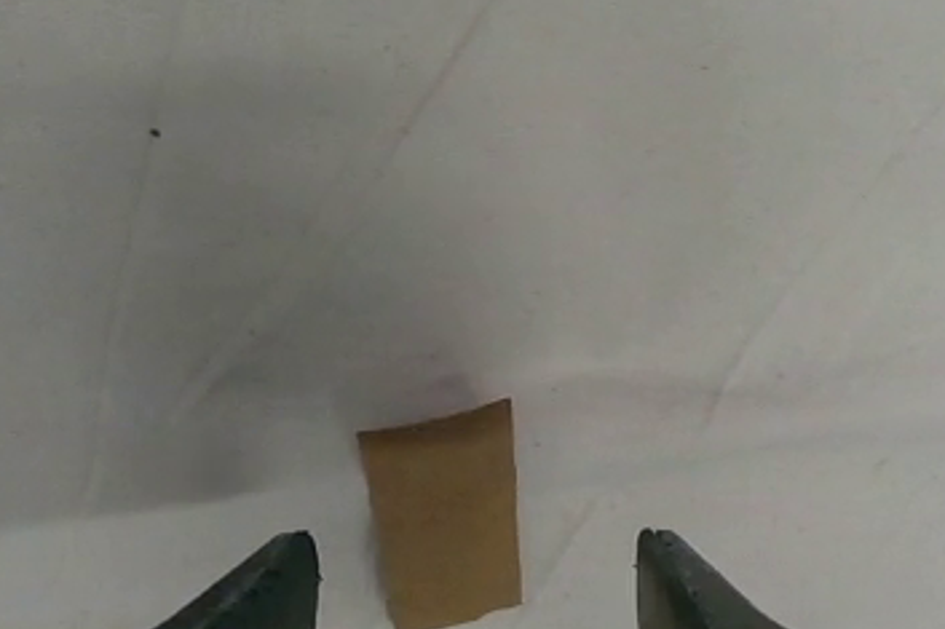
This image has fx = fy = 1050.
From the viewpoint of this photo, the brown tag at (443,515) is 18cm away.
